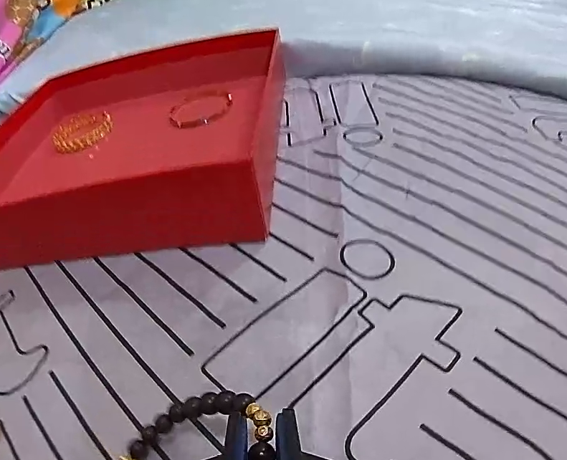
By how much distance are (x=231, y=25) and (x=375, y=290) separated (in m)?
0.374

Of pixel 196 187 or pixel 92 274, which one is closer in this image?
pixel 196 187

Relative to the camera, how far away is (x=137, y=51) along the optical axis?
42.9 centimetres

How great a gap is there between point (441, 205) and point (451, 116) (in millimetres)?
114

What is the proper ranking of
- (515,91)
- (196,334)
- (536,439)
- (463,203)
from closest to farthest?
(536,439), (196,334), (463,203), (515,91)

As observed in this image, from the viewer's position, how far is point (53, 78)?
400 mm

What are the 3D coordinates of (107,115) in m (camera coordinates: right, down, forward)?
(-0.157, -0.111, 0.378)

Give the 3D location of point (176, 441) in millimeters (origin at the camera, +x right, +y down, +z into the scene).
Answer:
(-41, 79, 151)

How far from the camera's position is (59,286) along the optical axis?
0.226 metres

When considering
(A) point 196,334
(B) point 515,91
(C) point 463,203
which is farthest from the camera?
(B) point 515,91

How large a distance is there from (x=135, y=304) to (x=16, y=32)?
1.874 ft

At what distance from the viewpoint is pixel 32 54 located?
565mm

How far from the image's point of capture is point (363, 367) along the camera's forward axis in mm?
166

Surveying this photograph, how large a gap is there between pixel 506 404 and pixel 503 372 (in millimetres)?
14

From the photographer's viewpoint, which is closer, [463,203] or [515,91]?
[463,203]

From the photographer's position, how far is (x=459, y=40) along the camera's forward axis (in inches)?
14.56

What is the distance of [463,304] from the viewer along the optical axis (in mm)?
183

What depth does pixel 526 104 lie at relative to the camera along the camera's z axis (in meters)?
0.330

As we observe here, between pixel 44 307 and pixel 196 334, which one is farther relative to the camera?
pixel 44 307

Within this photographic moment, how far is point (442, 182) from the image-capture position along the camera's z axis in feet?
0.825

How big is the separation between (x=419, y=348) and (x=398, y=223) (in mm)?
77

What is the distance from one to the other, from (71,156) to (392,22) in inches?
13.02

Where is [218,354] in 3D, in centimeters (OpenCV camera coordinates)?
(-2.7, 5.2, 17.9)
